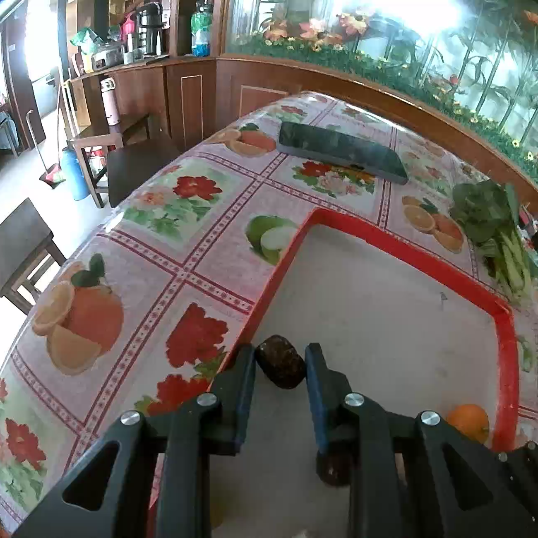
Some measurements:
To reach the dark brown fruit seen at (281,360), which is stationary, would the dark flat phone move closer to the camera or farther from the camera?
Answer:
closer
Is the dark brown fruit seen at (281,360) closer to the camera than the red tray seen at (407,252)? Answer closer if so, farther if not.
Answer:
closer
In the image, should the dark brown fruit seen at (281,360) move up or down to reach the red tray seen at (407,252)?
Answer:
up
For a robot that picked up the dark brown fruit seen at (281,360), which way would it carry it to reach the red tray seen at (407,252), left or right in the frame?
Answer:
right
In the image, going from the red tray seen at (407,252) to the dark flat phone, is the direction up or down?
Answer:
up
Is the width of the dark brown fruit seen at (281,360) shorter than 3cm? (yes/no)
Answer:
Yes.
